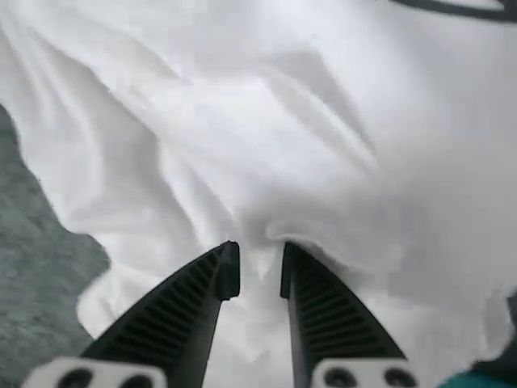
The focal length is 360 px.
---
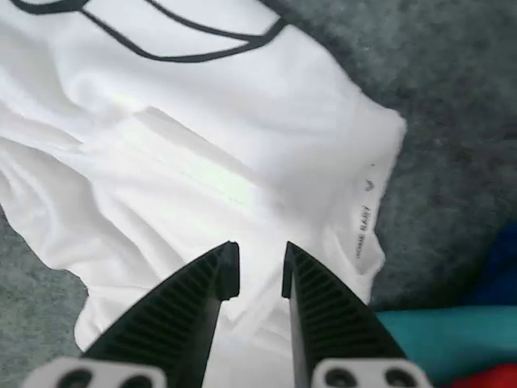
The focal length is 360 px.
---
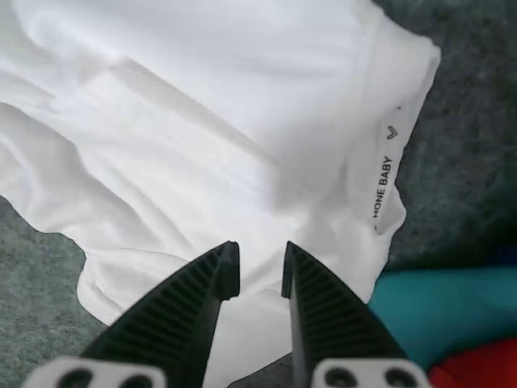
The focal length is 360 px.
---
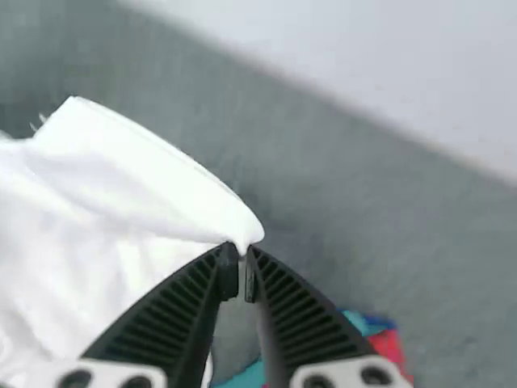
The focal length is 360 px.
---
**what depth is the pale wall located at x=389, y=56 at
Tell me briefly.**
About 16.9 in.

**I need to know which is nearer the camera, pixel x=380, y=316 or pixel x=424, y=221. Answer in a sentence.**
Pixel x=380, y=316 is in front.

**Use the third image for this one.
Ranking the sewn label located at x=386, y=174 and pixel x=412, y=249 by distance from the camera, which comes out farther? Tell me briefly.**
Probably pixel x=412, y=249.

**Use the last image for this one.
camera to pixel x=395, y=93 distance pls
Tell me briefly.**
Roughly 18.5 in.

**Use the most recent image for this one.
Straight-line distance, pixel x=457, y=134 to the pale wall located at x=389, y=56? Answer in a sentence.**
It's about 6.4 in.

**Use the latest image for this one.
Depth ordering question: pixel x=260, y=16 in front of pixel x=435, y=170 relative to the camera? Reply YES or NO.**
YES

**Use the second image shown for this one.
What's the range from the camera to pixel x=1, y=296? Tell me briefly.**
Somewhere near 7.6 in.

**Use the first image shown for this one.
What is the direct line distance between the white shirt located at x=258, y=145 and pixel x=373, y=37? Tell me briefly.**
roughly 1.7 in

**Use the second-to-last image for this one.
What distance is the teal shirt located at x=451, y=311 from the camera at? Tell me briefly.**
Roughly 6.3 in.

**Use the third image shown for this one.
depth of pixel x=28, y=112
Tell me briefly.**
About 5.8 in.

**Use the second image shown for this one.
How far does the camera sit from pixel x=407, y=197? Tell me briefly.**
Somewhere near 7.2 in.

